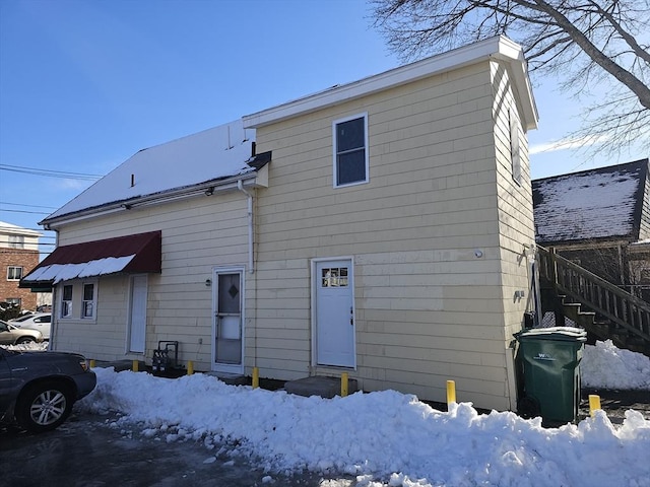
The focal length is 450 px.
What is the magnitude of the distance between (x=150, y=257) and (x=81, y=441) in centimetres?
572

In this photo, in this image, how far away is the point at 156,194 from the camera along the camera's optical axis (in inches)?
456

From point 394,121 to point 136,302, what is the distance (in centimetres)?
852

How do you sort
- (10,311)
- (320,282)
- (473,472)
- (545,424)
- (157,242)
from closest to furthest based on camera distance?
(473,472)
(545,424)
(320,282)
(157,242)
(10,311)

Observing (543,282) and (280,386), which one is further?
(543,282)

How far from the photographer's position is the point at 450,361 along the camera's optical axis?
24.0 ft

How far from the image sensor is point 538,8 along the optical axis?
42.5ft

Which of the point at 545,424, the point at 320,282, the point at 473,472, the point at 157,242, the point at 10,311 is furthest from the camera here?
the point at 10,311

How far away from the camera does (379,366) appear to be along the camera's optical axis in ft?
26.2

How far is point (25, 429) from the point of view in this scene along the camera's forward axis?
266 inches

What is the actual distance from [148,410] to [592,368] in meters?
8.64

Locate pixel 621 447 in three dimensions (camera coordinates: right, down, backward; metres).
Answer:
(3.01, 2.08, -4.54)

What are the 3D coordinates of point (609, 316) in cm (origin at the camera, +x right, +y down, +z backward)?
(673, 172, -1057)

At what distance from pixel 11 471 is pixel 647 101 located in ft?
46.6

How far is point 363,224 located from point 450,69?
3.12 metres

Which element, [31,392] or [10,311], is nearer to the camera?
[31,392]

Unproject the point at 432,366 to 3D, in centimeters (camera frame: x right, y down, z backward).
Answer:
(179, 206, -746)

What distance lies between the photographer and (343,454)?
5.33 metres

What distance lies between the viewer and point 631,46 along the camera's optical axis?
1224 centimetres

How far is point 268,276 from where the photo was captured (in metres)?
9.63

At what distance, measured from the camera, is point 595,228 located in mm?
15586

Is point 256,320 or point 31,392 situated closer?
point 31,392

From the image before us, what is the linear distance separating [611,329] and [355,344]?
21.6ft
